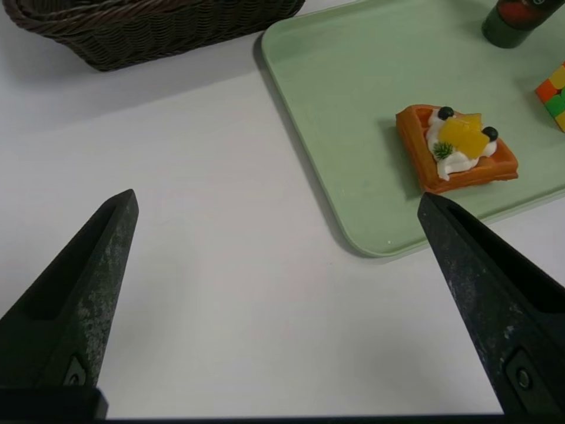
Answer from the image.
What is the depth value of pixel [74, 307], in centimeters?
7.4 centimeters, roughly.
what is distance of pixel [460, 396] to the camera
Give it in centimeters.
It's roughly 30.4 centimeters from the lens.
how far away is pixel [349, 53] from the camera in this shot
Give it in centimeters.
About 40.8 centimeters from the camera.
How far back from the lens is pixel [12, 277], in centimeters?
Somewhere near 29.8 centimeters.
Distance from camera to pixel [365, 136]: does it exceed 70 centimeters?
No
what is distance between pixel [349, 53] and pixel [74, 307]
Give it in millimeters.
399 millimeters
